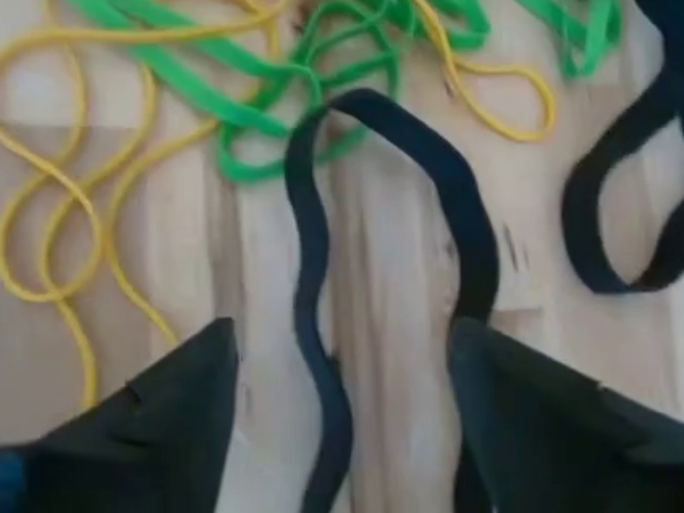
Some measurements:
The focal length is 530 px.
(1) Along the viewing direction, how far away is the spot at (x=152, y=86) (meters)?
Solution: 0.142 meters.
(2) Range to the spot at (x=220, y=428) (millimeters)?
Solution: 85 millimeters.
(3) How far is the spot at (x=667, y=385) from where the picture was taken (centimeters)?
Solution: 19.4 centimeters.
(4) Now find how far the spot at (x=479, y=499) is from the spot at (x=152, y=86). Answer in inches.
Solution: 6.0 inches.
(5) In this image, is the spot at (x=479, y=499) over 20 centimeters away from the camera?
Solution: Nope.
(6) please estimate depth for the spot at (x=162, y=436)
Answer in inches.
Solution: 2.4 inches.
